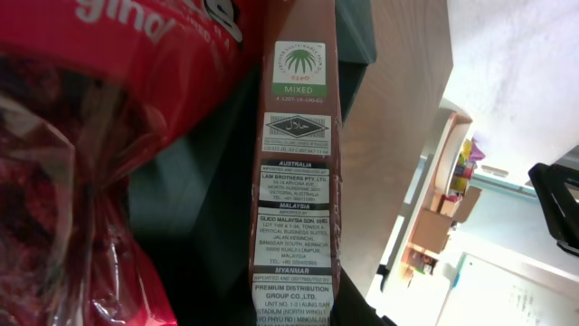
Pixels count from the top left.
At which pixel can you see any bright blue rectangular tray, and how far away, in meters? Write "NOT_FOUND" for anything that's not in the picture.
NOT_FOUND

Estimate the distance between the camera and the surface at (347,90).
0.162 m

So how far is the snack bag seen at (54,182) from the surface at (479,39)? Write "NOT_FOUND" for anything that's not in the picture.
0.787 m

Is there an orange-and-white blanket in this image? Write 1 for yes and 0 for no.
0

camera to the surface at (207,54) distance pls
0.076 m

